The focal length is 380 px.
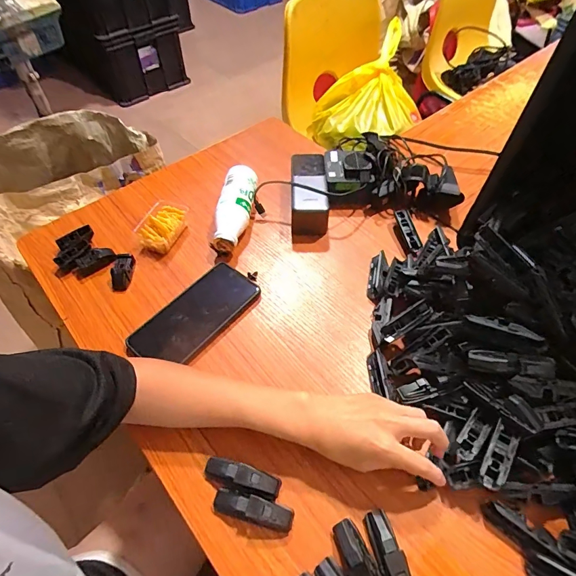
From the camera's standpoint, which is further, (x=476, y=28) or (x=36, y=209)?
(x=476, y=28)

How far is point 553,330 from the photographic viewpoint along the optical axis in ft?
1.24

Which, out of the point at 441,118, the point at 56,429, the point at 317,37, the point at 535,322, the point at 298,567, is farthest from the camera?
the point at 317,37

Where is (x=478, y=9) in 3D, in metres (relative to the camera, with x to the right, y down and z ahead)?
(0.585, -0.856, 1.171)

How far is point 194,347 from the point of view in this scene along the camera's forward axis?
44.6 centimetres

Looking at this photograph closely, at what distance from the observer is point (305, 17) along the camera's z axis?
91.2 cm

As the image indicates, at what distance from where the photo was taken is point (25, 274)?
597 millimetres

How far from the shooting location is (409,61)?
4.990 feet

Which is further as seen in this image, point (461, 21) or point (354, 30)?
point (461, 21)

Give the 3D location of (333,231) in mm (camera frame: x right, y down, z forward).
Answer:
(68, -85, 573)

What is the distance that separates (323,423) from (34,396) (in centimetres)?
23.4

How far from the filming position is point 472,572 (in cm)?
33.1

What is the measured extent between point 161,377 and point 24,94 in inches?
104.85

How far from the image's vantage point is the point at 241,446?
1.271 ft

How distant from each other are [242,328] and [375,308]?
0.17 metres

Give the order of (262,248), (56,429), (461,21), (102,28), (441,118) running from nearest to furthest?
1. (56,429)
2. (262,248)
3. (441,118)
4. (461,21)
5. (102,28)

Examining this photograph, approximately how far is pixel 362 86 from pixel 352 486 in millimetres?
920

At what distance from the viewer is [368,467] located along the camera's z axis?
0.35m

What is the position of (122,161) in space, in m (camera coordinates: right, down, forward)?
(-0.287, -0.219, 0.659)

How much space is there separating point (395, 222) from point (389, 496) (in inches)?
14.79

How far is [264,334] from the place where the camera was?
47.0 centimetres

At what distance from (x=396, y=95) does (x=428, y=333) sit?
0.75 meters

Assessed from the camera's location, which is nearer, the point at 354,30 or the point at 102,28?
the point at 354,30
